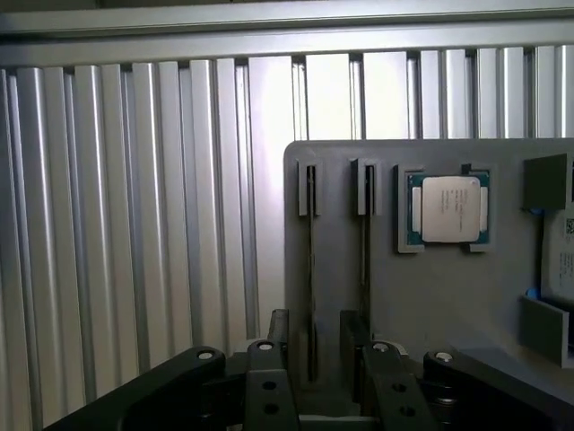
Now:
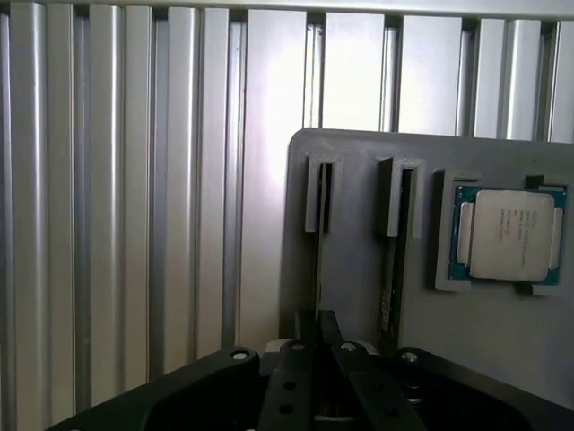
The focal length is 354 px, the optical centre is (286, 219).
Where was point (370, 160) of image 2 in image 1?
[345, 161]
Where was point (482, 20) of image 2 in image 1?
[422, 51]
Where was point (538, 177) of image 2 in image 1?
[467, 165]
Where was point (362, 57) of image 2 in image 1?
[334, 86]
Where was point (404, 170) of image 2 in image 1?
[366, 166]
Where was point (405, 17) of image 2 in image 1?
[364, 54]
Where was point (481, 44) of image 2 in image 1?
[422, 68]
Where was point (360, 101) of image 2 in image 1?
[334, 118]
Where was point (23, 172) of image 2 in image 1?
[92, 189]
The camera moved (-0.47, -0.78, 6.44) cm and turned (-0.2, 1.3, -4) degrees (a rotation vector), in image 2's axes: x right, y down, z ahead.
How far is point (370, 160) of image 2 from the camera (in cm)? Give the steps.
Match in image 1: (345, 161)
Lens distortion: small
Without the rotation = (345, 161) rotated by (0.2, -1.3, 4) degrees = (341, 164)
Shift in x = 341 − 370 = -29 px
Pixels from centre = 341 − 286 = 55 px
Depth = (focal length × move right − pixels from centre × move ahead) ÷ shift = (354 × (-0.47) − 55 × 6.44) ÷ (-29) = (-166.38 − 354.2) ÷ (-29) = -520.58 ÷ (-29) = 18.0 cm
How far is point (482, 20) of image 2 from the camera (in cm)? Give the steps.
Match in image 1: (422, 51)
Lens distortion: small
Without the rotation = (422, 51) rotated by (0.2, -1.3, 4) degrees = (424, 61)
Shift in x = 424 − 482 = -58 px
Pixels from centre = 424 − 286 = 138 px
Depth = (focal length × move right − pixels from centre × move ahead) ÷ shift = (354 × (-0.47) − 138 × 6.44) ÷ (-58) = (-166.38 − 888.72) ÷ (-58) = -1055.1 ÷ (-58) = 18.2 cm
